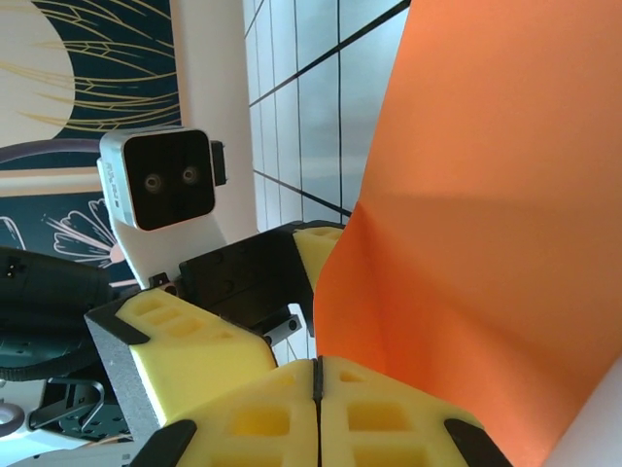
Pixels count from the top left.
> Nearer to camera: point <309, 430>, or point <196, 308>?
The closer one is point <309, 430>.
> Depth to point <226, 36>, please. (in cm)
Maybe 66.7 centimetres.
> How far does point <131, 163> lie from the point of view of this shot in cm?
About 15.8 centimetres from the camera.
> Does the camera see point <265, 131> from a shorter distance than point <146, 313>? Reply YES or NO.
NO
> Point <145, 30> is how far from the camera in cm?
I'd say 63.8 centimetres.
